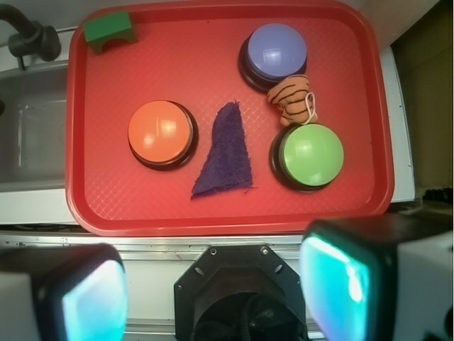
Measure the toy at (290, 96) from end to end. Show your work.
True size ≈ 5.3 cm
Opposite edges: (286, 78), (298, 123)
Size in the image = sqrt((298 - 286)^2 + (123 - 78)^2) = 47 px
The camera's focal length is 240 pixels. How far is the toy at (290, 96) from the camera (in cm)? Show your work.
Depth = focal length * true size / size in the image = 240 * 5.3 / 47 = 27.1 cm
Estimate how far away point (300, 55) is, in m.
0.27
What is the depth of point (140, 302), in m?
0.28
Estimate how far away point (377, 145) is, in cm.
29.5
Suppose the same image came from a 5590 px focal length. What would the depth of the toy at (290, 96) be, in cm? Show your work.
Depth = focal length * true size / size in the image = 5590 * 5.3 / 47 = 630.4 cm
